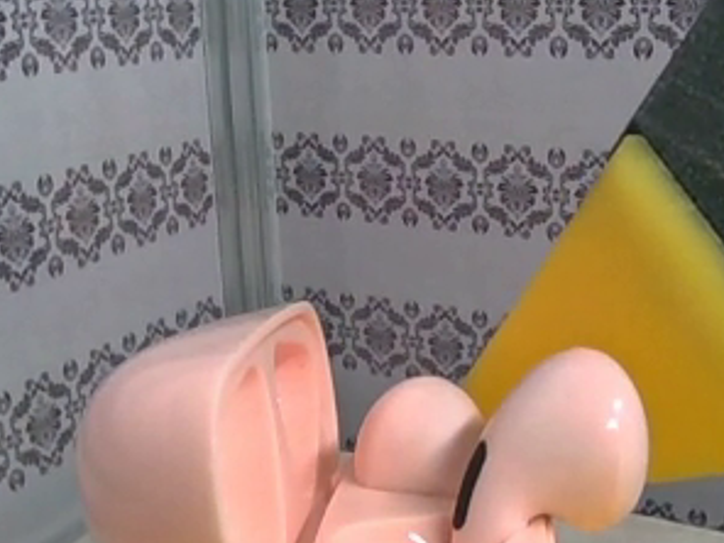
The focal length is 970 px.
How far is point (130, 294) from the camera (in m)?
0.723
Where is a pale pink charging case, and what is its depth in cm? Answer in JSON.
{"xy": [228, 509], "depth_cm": 6.7}
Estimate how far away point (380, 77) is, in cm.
73.6
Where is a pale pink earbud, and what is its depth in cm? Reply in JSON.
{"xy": [566, 448], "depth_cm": 7.7}
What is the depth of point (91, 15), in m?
0.655
